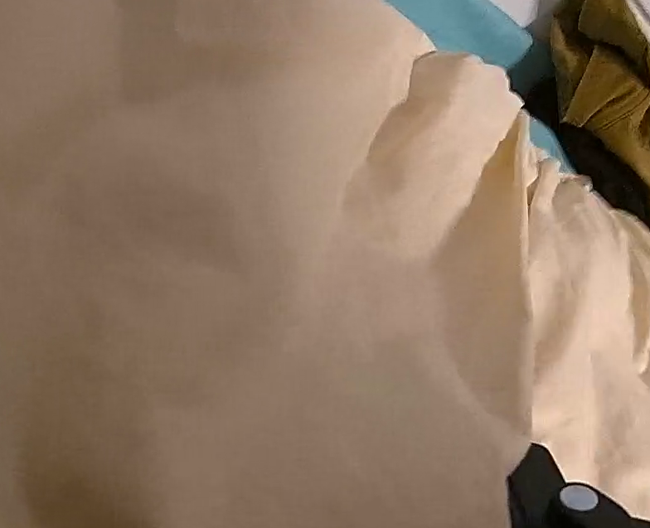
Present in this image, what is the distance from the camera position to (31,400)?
59 millimetres

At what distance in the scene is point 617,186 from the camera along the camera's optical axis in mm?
357

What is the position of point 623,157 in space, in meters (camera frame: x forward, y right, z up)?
(0.337, 0.230, 0.084)

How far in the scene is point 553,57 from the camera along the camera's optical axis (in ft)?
1.19

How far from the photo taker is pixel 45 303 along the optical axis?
0.07 meters

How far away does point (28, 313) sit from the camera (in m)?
0.06

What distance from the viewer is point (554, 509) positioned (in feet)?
0.22

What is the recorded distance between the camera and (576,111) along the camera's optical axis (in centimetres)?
34.7

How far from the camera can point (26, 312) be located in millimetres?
63

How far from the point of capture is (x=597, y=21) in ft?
1.06
